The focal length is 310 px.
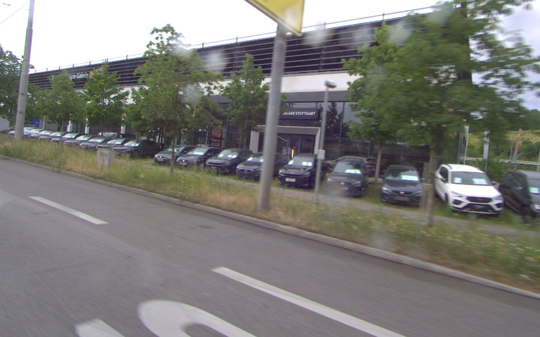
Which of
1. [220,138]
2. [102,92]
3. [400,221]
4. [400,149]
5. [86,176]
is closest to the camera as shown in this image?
[400,221]

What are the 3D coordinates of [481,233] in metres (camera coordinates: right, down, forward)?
(5.36, 1.59, 7.82)

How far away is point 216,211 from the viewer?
896cm

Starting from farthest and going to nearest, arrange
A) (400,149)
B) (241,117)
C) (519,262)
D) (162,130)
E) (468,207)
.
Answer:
(400,149) > (162,130) > (241,117) > (468,207) > (519,262)

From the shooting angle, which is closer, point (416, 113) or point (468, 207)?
point (416, 113)

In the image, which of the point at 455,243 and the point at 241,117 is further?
the point at 241,117

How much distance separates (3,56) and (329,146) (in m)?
35.1

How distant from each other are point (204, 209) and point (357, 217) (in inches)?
172

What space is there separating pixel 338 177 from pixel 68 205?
418 inches

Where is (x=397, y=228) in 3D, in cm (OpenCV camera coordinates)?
(304, 139, 741)

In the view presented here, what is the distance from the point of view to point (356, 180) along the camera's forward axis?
46.6 feet

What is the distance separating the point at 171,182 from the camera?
11.9 metres

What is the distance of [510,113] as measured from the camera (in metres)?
6.68

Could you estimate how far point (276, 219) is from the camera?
8.12 metres

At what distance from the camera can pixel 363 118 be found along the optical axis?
53.2 ft

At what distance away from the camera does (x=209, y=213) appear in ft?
29.3

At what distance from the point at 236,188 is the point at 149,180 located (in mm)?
3366

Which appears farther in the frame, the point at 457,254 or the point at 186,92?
the point at 186,92

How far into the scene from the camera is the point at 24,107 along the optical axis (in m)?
21.9

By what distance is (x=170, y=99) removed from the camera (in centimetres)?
1365

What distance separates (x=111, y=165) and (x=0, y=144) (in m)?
11.3

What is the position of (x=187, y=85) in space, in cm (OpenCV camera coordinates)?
(-302, -291, 1158)

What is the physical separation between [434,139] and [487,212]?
5149 mm
